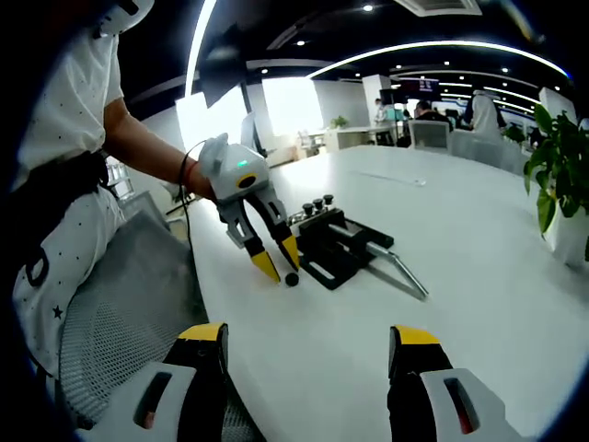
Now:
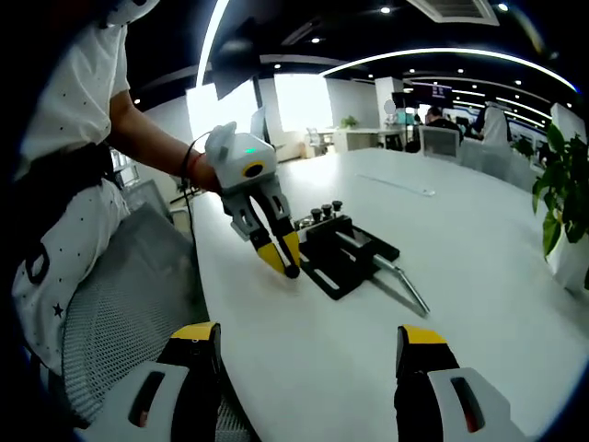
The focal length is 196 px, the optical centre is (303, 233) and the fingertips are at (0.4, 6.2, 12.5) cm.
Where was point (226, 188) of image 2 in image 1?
[221, 199]
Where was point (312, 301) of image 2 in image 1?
[309, 294]
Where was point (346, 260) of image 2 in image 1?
[340, 251]
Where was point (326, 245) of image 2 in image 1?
[319, 237]
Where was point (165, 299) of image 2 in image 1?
[164, 305]
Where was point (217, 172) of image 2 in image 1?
[211, 183]
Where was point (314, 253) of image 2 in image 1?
[307, 246]
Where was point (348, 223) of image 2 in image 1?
[340, 215]
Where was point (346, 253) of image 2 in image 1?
[340, 245]
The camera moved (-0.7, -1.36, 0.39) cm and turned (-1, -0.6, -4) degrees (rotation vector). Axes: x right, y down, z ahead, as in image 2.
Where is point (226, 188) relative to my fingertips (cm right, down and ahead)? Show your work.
Match in image 1: (221, 199)
Lens distortion: too large to triangulate
Depth ~ 22.3 cm
Right of the camera ~ -9.4 cm
Down from the camera ~ -5.6 cm
Offset = (right, down, depth) - fingertips = (-9.4, -5.6, 22.3) - (0.4, 6.2, 12.5) = (-9.8, -11.8, 9.8) cm
If I closed now, would that point be between the fingertips? no
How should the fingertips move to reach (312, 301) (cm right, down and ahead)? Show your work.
Match in image 1: (309, 294)
Lens distortion: too large to triangulate
Depth ~ 24.3 cm
Right of the camera ~ 1.1 cm
Down from the camera ~ 8.8 cm
Offset = (right, down, depth) - fingertips = (1.1, 8.8, 24.3) - (0.4, 6.2, 12.5) = (0.7, 2.6, 11.8) cm
If I closed now, would that point be between the fingertips? no
